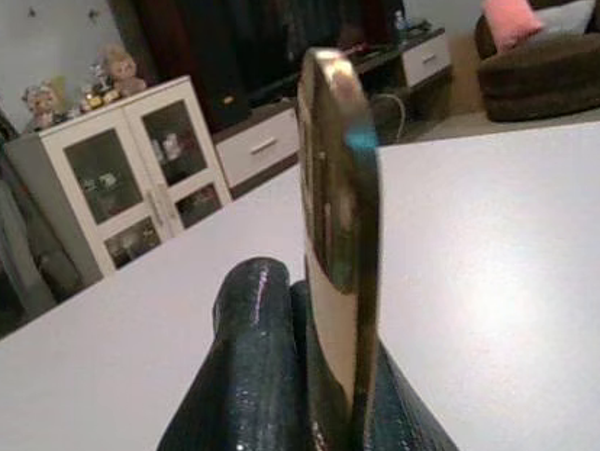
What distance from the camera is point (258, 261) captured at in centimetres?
10.0

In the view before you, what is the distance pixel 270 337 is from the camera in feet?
0.247

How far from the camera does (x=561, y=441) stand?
29.4 centimetres

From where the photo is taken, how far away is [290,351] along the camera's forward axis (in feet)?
0.246

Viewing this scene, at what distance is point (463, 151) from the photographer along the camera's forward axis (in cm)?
82.1

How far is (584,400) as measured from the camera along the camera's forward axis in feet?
1.037

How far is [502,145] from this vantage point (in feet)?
2.623

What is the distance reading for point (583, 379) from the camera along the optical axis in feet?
1.090

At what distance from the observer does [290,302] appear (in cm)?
9.1
